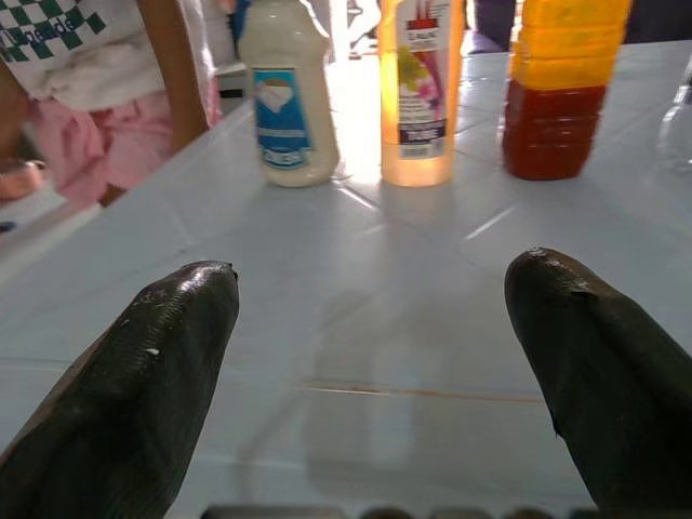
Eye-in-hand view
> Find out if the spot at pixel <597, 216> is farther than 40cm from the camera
no
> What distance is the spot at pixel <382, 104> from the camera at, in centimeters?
approximately 30.2cm
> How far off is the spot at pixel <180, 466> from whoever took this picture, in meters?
approximately 0.072m
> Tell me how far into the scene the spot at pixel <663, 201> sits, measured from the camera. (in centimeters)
approximately 27.9cm
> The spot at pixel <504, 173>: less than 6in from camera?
no
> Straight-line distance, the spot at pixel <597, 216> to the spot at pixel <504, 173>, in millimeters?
approximately 83mm
